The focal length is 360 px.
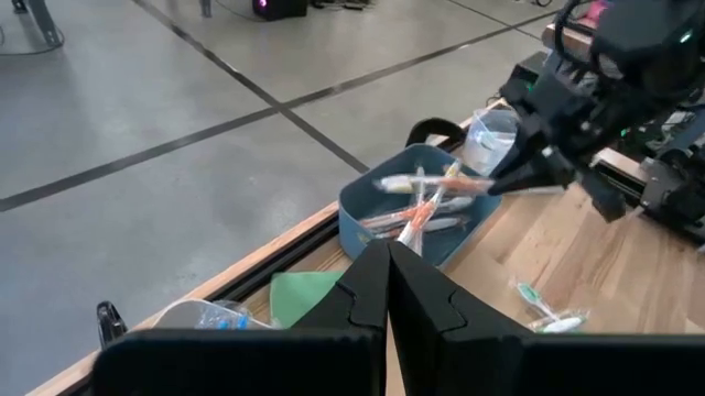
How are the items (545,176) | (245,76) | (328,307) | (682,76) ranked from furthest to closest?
1. (245,76)
2. (545,176)
3. (682,76)
4. (328,307)

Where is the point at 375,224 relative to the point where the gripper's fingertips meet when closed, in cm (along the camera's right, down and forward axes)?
(1.6, 1.1, 34.0)

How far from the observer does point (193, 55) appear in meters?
2.50

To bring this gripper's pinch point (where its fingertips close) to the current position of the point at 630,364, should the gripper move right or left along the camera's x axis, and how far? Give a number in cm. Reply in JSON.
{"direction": "right", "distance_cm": 1.8}

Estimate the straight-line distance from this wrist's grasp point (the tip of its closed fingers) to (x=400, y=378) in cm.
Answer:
29.5

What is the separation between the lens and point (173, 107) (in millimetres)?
2026

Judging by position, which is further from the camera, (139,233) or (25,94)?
(25,94)

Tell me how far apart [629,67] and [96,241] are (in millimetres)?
1609

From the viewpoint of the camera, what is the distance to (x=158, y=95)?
2088 mm

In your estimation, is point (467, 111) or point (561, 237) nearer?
point (561, 237)

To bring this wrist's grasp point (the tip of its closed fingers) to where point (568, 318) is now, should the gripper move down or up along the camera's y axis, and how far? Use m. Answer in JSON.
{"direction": "down", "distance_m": 0.125}

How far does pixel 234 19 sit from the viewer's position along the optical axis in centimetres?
306.8

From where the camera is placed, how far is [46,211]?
1378mm

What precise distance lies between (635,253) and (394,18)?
3912mm

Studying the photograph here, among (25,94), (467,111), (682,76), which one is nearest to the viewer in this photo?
(682,76)

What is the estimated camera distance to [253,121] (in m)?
2.07

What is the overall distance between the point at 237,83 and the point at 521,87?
225.6 centimetres

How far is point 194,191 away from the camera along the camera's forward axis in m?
1.60

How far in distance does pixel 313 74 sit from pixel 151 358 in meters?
2.77

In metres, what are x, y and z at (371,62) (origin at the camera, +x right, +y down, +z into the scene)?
(0.141, -1.145, 2.934)

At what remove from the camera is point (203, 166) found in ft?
5.65

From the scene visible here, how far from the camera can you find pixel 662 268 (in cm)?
54.0

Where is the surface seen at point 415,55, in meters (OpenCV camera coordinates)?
(0.554, -1.320, 3.224)

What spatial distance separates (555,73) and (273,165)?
160.3 centimetres

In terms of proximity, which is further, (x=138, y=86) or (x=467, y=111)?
(x=467, y=111)

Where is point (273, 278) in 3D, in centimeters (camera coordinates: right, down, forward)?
(-8.9, 8.6, 39.4)

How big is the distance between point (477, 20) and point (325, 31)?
228.8 cm
